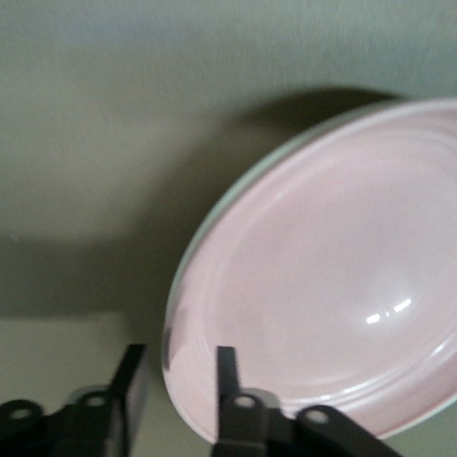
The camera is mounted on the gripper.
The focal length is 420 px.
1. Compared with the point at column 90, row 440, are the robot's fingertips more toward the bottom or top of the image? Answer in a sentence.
The robot's fingertips are closer to the top edge than the point at column 90, row 440.
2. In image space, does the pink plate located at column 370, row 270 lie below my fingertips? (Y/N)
N.
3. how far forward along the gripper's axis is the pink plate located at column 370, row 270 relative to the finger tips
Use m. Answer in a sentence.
Only counting the approach direction, the pink plate located at column 370, row 270 is forward of the fingertip plane by 0.029 m.
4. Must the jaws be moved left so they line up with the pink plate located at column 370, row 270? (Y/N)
N.
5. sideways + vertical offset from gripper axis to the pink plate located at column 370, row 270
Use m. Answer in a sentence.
To center the pink plate located at column 370, row 270 on the tool axis, the gripper moves 0.085 m to the right and 0.040 m up.
